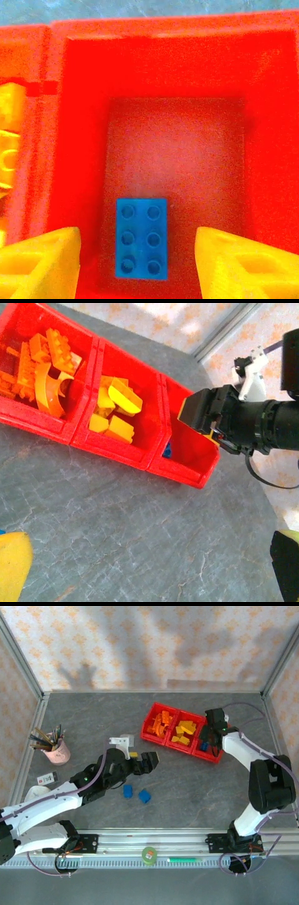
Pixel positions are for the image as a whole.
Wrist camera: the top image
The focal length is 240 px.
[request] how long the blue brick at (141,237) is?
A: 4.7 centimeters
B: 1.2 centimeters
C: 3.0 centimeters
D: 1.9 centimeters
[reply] A
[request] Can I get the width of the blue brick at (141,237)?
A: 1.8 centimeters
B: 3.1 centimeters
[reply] B
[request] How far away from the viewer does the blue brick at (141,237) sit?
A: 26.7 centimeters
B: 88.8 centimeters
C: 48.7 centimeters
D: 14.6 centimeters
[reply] D
